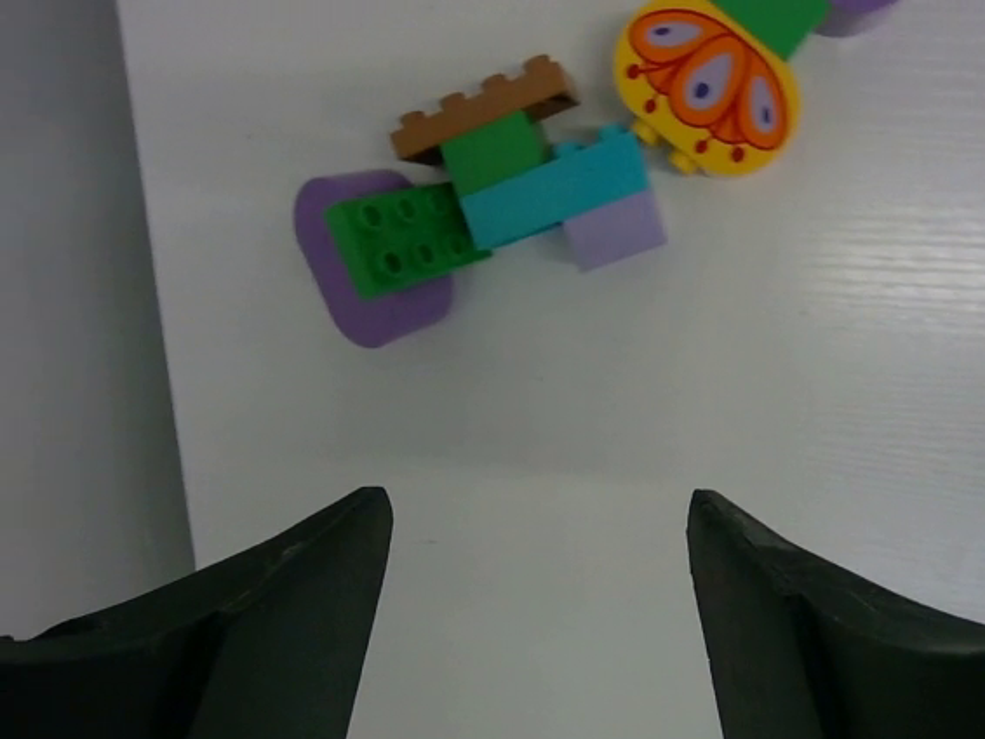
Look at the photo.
**Seen from the camera, is the motion right or left when the hand shifts sideways from where the green block at [401, 239] is to where the lilac block at [623, 226] is?**
right

**Supposing the image were spun a quarter turn twice, would the green block at [401, 239] lie to the right or left of the lilac block at [623, 226]?**
right

